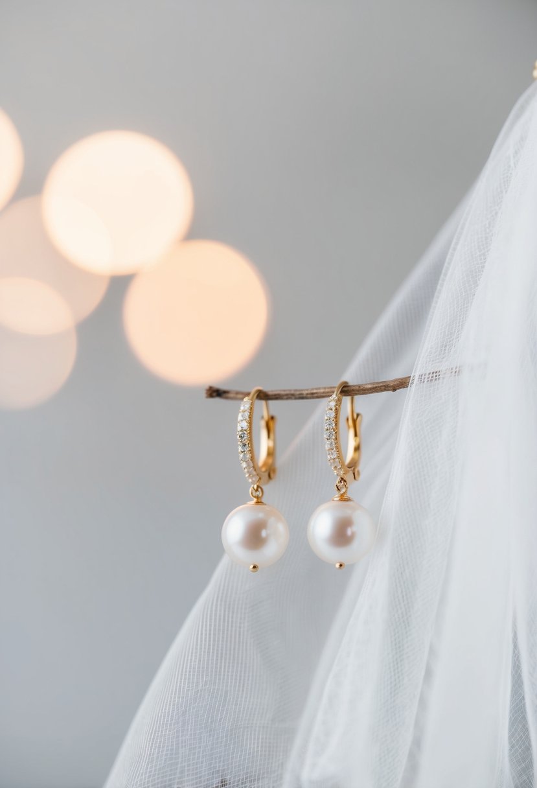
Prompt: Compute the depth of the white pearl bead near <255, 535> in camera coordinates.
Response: Roughly 4.9in.

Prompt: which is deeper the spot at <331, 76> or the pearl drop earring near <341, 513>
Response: The spot at <331, 76>.

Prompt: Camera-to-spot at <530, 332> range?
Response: Roughly 4.3in.

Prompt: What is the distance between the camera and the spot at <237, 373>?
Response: Roughly 6.1in.

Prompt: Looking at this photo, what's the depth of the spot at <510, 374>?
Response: Roughly 4.3in.

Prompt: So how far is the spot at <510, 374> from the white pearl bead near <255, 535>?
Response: Roughly 1.7in.

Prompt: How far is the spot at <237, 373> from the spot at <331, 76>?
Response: Roughly 2.3in.

